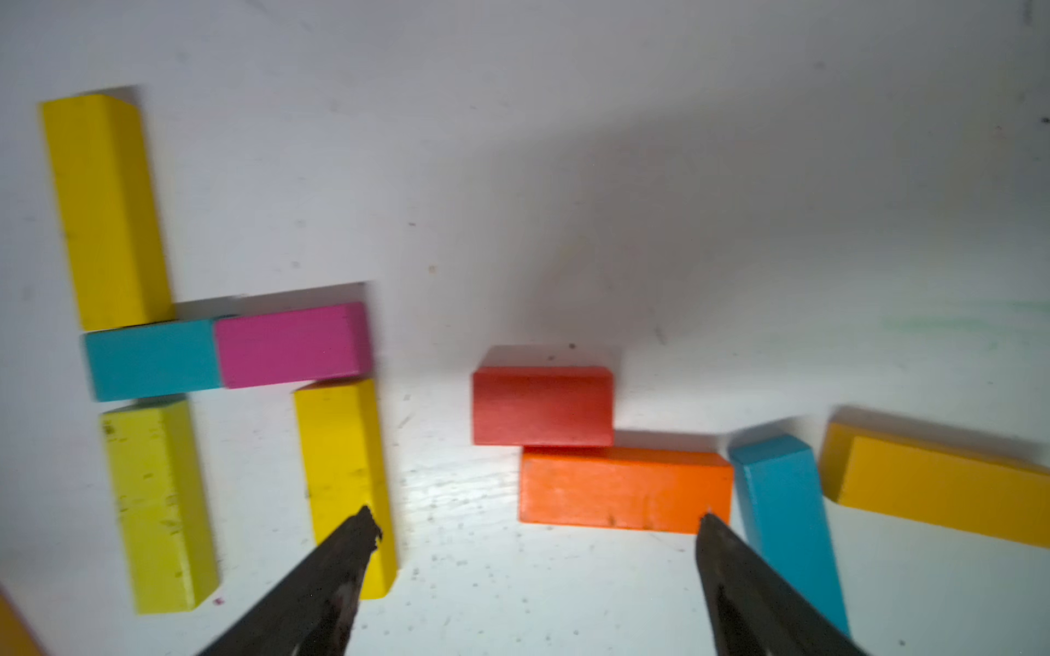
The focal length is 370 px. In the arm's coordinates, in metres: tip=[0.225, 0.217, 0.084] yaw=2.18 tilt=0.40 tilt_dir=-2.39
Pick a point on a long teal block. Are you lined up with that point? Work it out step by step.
Long teal block: at (778, 493)
Going straight down, the gripper lands at: (534, 443)
Offset right in the image ≈ 0.103 m
Offset up in the image ≈ -0.018 m
Image right, in the arm's axes = (cos(yaw), sin(yaw)) = (cos(2.18), sin(2.18)) = (-0.572, 0.820)
Image up, in the arm's axes = (-sin(yaw), cos(yaw)) = (-0.820, -0.572)
Move = offset right × image right + offset up × image up = 0.103 × (-0.572, 0.820) + (-0.018) × (-0.820, -0.572) = (-0.044, 0.095) m
Target = tip + move = (0.225, 0.217) + (-0.044, 0.095) = (0.181, 0.312) m
Length of the move = √((-0.044)² + 0.095²) = 0.105 m
Lined up (within 0.02 m)? 0.105 ≥ 0.02, so no
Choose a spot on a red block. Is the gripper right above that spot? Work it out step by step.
Red block: at (543, 406)
Going straight down, the gripper lands at: (534, 443)
Offset right in the image ≈ 0.004 m
Offset up in the image ≈ 0.015 m
Image right, in the arm's axes = (cos(yaw), sin(yaw)) = (cos(2.18), sin(2.18)) = (-0.572, 0.820)
Image up, in the arm's axes = (-sin(yaw), cos(yaw)) = (-0.820, -0.572)
Move = offset right × image right + offset up × image up = 0.004 × (-0.572, 0.820) + 0.015 × (-0.820, -0.572) = (-0.015, -0.005) m
Target = tip + move = (0.225, 0.217) + (-0.015, -0.005) = (0.210, 0.212) m
Length of the move = √((-0.015)² + (-0.005)²) = 0.016 m
Lined up (within 0.02 m)? 0.016 < 0.02, so yes
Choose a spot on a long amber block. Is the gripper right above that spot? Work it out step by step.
Long amber block: at (937, 488)
Going straight down, the gripper lands at: (534, 443)
Offset right in the image ≈ 0.166 m
Offset up in the image ≈ -0.014 m
Image right, in the arm's axes = (cos(yaw), sin(yaw)) = (cos(2.18), sin(2.18)) = (-0.572, 0.820)
Image up, in the arm's axes = (-sin(yaw), cos(yaw)) = (-0.820, -0.572)
Move = offset right × image right + offset up × image up = 0.166 × (-0.572, 0.820) + (-0.014) × (-0.820, -0.572) = (-0.083, 0.144) m
Target = tip + move = (0.225, 0.217) + (-0.083, 0.144) = (0.142, 0.361) m
Length of the move = √((-0.083)² + 0.144²) = 0.166 m
Lined up (within 0.02 m)? 0.166 ≥ 0.02, so no
